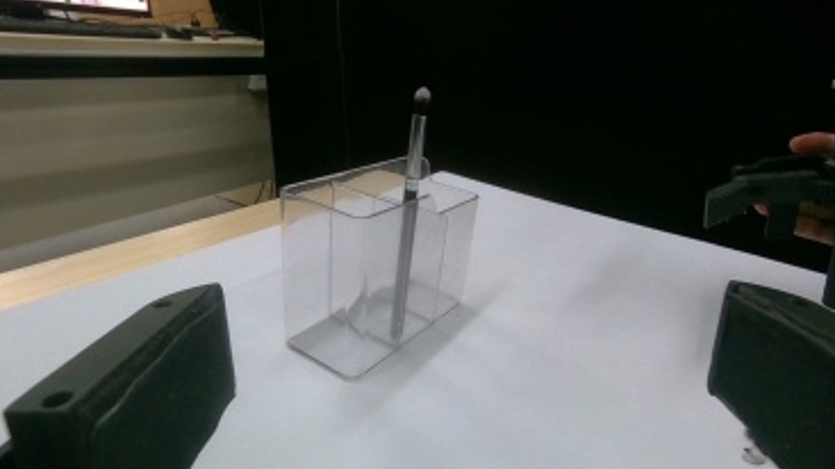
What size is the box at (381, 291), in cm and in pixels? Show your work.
Physical size ≈ 12.6 cm
Edges: (376, 165), (385, 359)
Size in pixels = √((385 − 376)² + (359 − 165)²) = 194 px
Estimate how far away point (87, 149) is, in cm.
133.5
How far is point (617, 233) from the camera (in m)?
0.545
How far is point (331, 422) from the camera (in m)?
0.253
